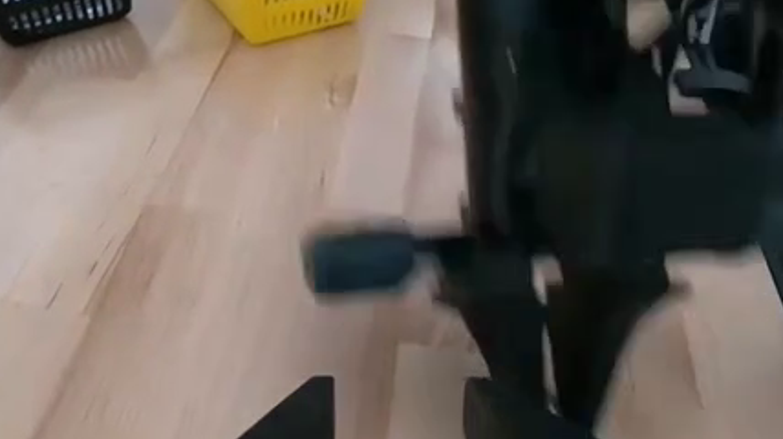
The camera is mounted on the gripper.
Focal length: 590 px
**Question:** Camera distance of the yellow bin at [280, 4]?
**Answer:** 38.2 centimeters

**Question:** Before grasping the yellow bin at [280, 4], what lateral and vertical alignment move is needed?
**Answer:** Left: 5.5 centimeters, then up: 10.9 centimeters

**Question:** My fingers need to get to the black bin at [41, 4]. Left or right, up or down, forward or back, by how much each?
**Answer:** Left: 20.7 centimeters, then up: 10.8 centimeters, then forward: 31.9 centimeters

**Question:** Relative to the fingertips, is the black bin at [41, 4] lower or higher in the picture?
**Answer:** Higher

